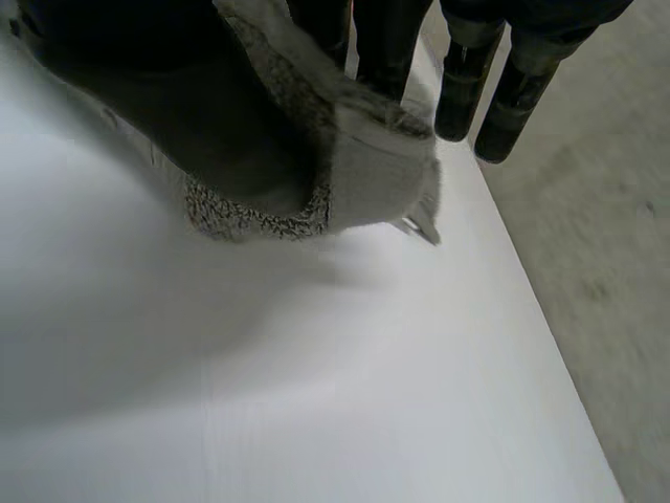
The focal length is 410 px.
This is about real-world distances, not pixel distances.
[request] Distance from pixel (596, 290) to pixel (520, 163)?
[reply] 210mm
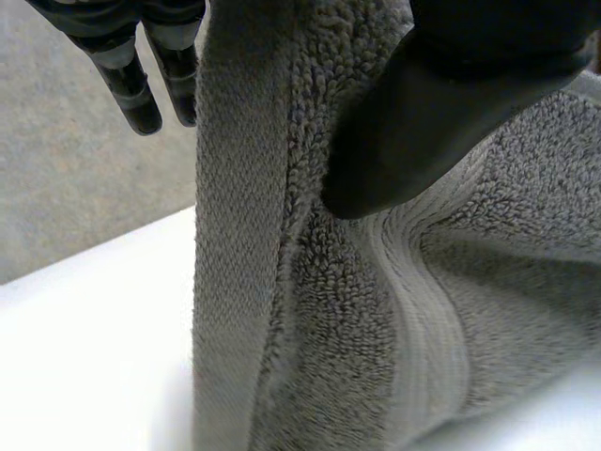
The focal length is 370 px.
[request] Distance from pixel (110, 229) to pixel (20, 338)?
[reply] 261mm
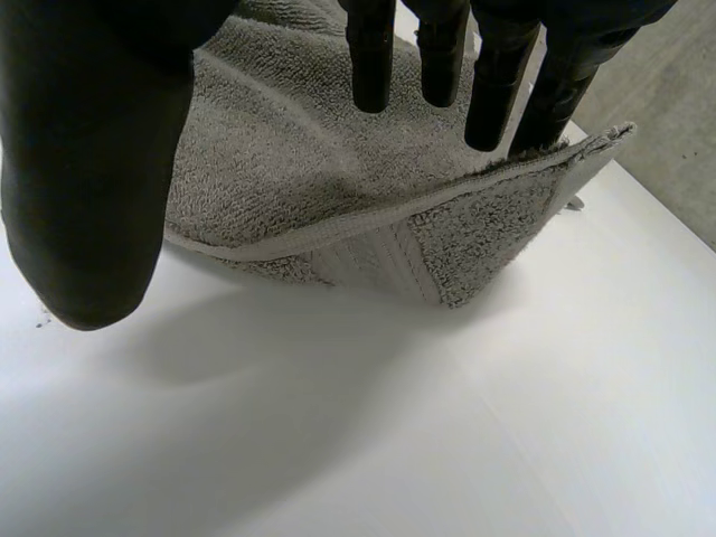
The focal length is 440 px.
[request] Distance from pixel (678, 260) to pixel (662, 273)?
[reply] 76mm
